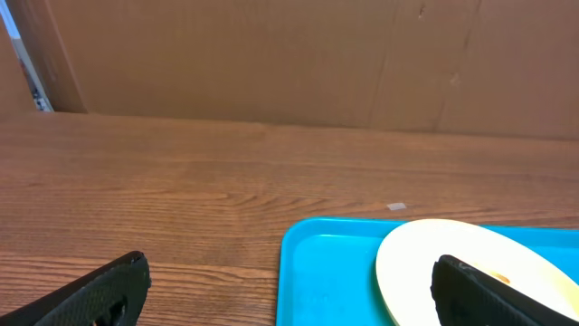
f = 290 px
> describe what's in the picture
A wood-grain table with a white plate in a blue tray at the lower right, a brown cardboard-like wall behind, and dark gripper fingers at the bottom corners.
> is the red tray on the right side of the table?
There's a tray on the right, but it's blue, not red.
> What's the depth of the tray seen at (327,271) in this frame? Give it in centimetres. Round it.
~30 cm
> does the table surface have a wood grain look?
Yes, brown wood grain.
